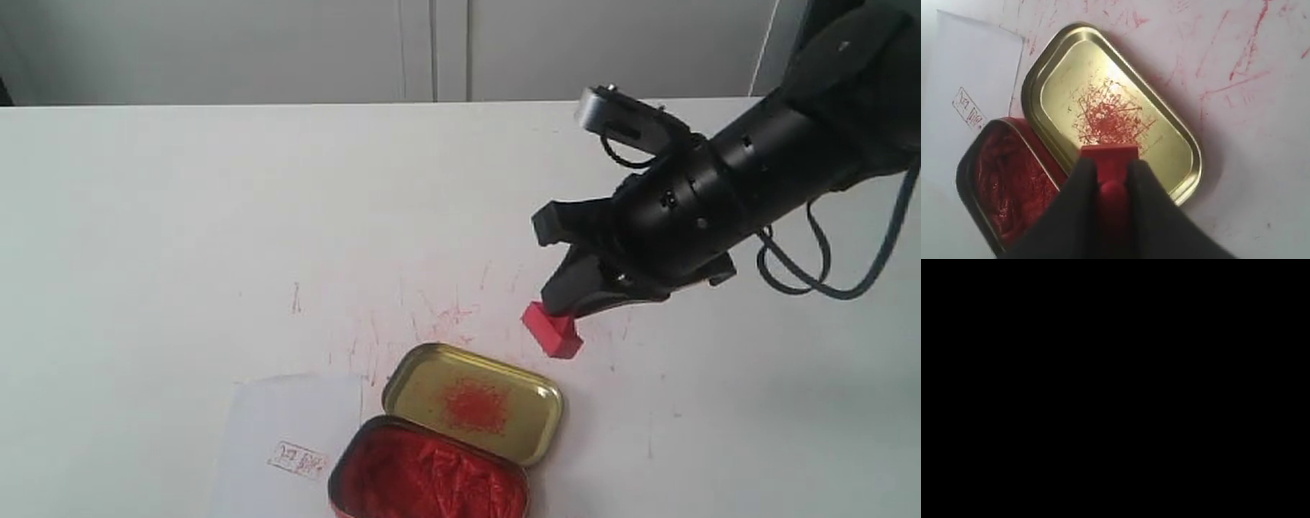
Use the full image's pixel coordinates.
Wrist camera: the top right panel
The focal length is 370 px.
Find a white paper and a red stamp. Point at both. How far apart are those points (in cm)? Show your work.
White paper: pixel (969, 91), depth ~ 30.2 cm
Red stamp: pixel (1109, 160), depth ~ 11.6 cm
Difference across the image ~ 11.6 cm
Depth difference = 30.2 - 11.6 = 18.6 cm
Straight-line distance = sqrt(difference across the image**2 + depth difference**2) = sqrt(11.6**2 + 18.6**2) = 21.9 cm
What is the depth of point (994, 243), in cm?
27.8
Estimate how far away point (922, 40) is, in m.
0.33
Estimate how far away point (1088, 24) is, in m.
0.24
